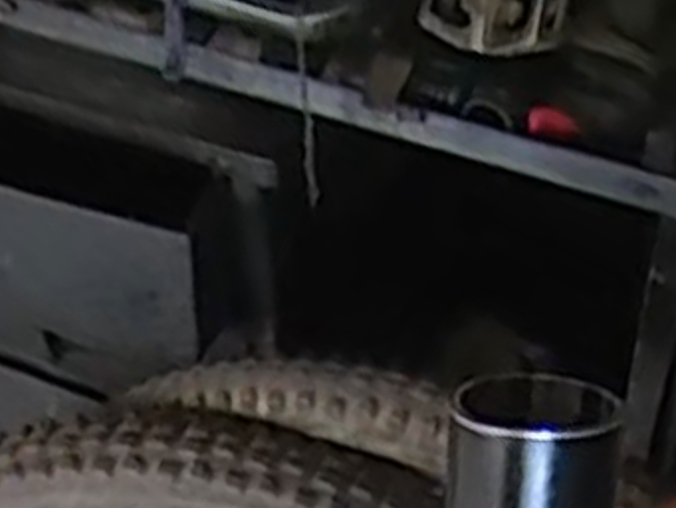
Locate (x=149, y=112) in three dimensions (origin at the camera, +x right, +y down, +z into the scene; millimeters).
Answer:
(-129, -97, 995)

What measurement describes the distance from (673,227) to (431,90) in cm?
16.4

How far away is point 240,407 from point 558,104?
1.014ft

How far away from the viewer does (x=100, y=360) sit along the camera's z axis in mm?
1222

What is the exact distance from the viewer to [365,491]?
2.982ft

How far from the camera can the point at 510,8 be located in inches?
31.36

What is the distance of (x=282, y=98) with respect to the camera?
0.851m

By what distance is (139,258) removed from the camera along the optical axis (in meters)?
0.983

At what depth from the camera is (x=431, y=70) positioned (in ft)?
2.735

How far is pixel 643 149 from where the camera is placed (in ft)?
2.589

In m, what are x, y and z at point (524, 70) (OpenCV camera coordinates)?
(0.108, -0.105, 0.815)

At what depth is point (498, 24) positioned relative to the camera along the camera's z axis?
2.644 feet

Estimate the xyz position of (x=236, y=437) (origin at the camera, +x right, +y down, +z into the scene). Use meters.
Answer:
(-0.067, 0.122, 0.933)

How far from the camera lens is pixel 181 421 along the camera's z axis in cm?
94.9

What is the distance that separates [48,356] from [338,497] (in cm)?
43.0
